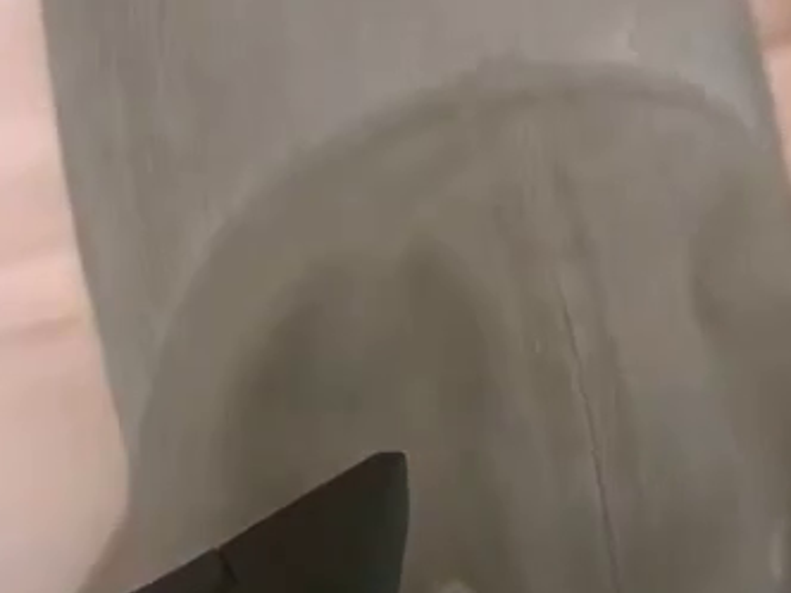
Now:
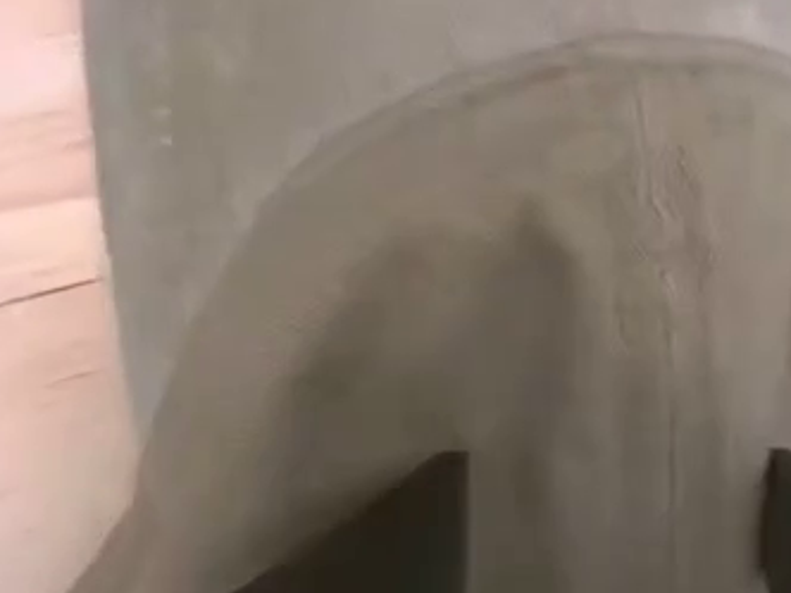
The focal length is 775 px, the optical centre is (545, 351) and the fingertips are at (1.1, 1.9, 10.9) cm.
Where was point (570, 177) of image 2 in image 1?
[463, 200]
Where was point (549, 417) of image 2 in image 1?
[473, 413]
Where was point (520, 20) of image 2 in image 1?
[416, 67]
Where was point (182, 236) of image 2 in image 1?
[146, 279]
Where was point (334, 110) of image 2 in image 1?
[262, 161]
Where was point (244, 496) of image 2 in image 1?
[213, 487]
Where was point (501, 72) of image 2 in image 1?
[400, 114]
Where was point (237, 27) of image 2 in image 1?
[181, 96]
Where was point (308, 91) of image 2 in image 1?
[242, 144]
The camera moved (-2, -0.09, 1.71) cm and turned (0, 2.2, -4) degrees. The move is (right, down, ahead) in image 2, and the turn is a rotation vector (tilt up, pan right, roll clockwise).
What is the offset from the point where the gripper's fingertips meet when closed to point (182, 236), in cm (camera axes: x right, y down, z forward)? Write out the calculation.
Match in image 1: (146, 279)
Lens distortion: small
Corrected for the turn = (146, 279) rotated by (0, -2.2, 4) degrees = (114, 248)
Disparity in x = 114 - 182 = -68 px
Pixels from centre = 114 - 545 = -431 px
Depth = (focal length × move right - pixels from centre × move ahead) / disparity = (775 × (-2) - (-431) × 1.71) / (-68) = (-1550 - (-737.01)) / (-68) = -812.99 / (-68) = 12.0 cm
Right of the camera = (x - centre x) × depth / focal length = (182 - 545) × 12.0 / 775 = -5.6 cm
Down from the camera = (y - centre y) × depth / focal length = (236 - 351) × 12.0 / 775 = -1.8 cm
From the fingertips = (right, down, depth) - fingertips = (-5.6, -1.8, 12.0) - (1.1, 1.9, 10.9) = (-6.7, -3.7, 1.1) cm
Between the fingers? no
